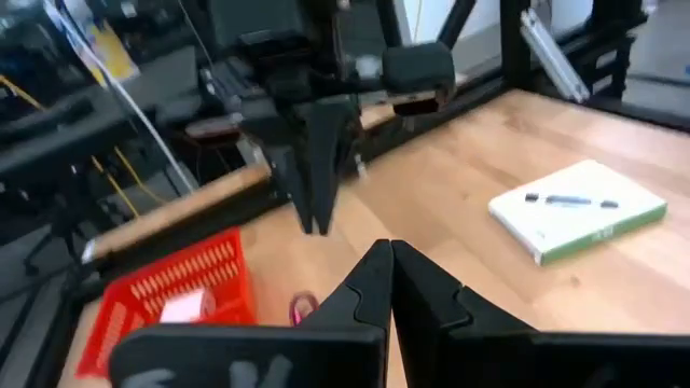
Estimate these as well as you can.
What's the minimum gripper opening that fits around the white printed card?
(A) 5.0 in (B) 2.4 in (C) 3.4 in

A

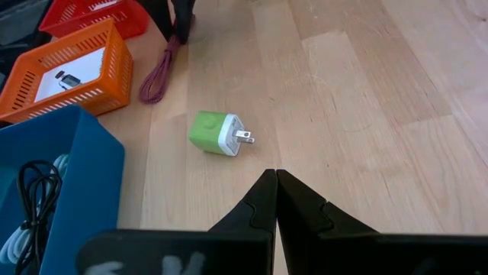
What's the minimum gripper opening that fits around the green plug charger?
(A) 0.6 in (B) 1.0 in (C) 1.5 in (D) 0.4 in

C

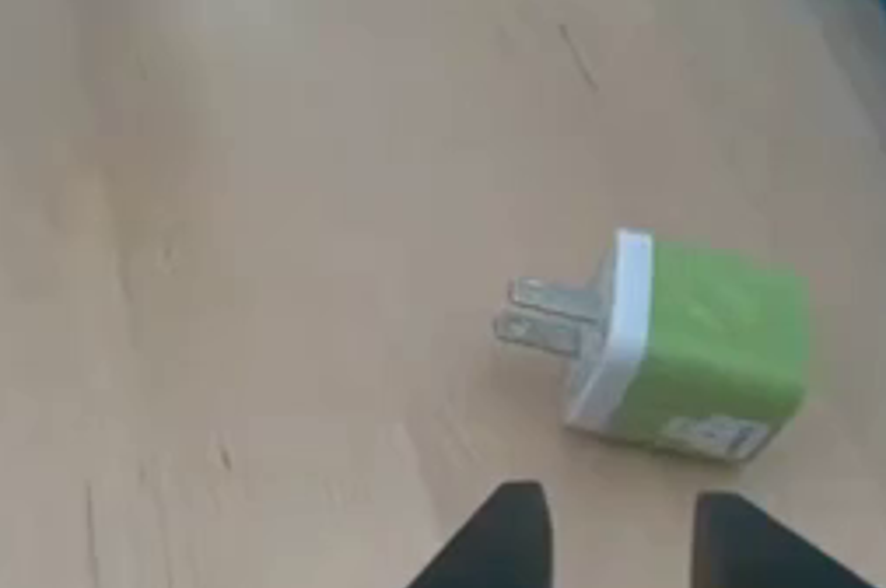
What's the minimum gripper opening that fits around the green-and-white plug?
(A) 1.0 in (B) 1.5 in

B

